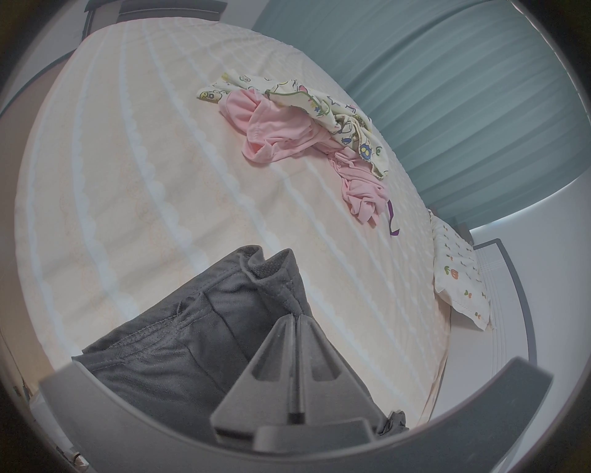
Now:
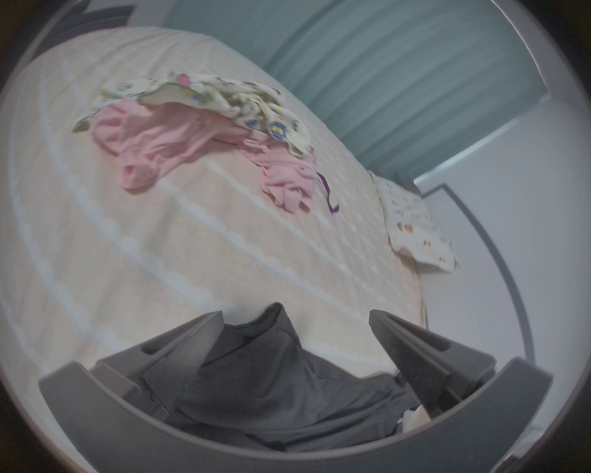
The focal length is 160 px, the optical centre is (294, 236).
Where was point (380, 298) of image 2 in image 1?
[412, 329]
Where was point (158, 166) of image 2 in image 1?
[274, 152]
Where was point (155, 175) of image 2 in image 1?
[270, 158]
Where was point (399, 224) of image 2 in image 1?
[446, 267]
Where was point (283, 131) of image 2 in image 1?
[369, 153]
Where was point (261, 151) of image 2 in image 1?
[347, 166]
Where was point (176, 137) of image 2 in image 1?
[293, 135]
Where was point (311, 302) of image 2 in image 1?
[360, 301]
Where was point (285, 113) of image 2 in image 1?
[372, 138]
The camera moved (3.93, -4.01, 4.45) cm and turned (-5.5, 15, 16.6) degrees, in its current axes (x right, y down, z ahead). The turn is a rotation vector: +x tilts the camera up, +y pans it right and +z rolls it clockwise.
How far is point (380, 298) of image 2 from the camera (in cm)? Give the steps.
Same point in image 1: (412, 329)
Lens distortion: too large to triangulate
Depth by eye ≈ 36.1 cm
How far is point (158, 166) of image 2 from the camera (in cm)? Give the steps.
Same point in image 1: (274, 152)
Lens distortion: too large to triangulate
Depth by eye ≈ 14.2 cm
